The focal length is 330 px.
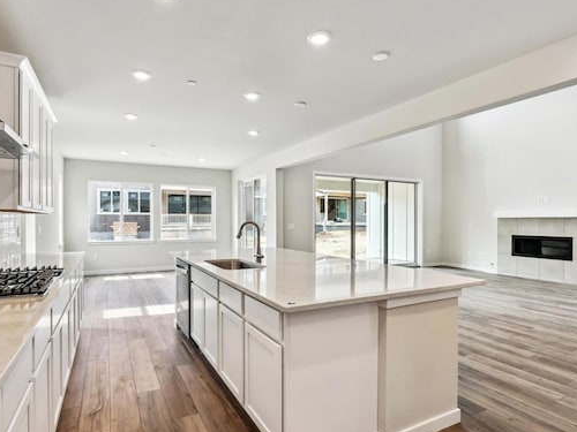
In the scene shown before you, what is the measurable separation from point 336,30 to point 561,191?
6661mm

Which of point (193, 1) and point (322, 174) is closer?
point (193, 1)

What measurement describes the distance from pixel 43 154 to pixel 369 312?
9.05ft

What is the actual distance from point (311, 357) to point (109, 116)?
163 inches

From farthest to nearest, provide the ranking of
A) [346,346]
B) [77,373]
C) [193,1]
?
[77,373], [193,1], [346,346]

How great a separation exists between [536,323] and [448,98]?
2853 millimetres

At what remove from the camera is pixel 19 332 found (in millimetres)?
1126

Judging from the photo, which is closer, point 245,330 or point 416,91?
point 245,330

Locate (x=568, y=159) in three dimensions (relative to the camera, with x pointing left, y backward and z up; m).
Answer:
(-5.37, -6.76, 1.09)

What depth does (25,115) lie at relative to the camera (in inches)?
82.4

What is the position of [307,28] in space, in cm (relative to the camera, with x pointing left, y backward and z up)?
(-13, -243, 137)

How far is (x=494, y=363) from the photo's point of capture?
2964mm

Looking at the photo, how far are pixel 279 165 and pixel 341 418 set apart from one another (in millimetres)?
5276

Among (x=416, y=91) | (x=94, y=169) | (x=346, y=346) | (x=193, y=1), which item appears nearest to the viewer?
(x=346, y=346)

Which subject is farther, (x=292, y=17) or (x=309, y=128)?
(x=309, y=128)

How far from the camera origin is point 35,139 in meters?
2.31

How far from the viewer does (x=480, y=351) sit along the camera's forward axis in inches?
127

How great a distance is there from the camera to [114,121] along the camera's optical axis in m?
4.44

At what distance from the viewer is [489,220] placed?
799 cm

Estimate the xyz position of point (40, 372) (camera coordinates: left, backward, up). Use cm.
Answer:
(111, -139, -70)

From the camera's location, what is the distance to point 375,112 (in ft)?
14.3

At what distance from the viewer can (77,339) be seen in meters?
3.10

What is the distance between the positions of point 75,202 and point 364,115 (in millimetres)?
6291
